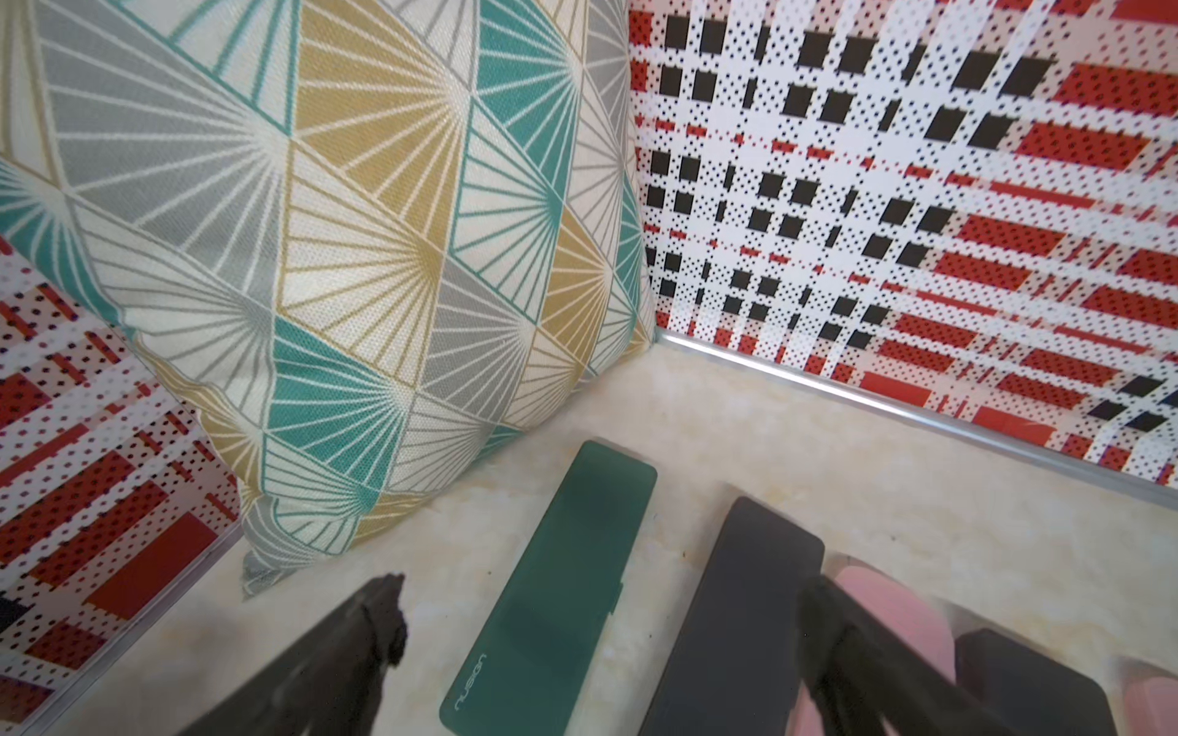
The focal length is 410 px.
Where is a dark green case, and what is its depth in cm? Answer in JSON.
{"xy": [521, 676], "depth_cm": 24.1}
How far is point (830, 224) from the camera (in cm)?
39.2
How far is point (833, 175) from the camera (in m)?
0.366
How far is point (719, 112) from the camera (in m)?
0.370
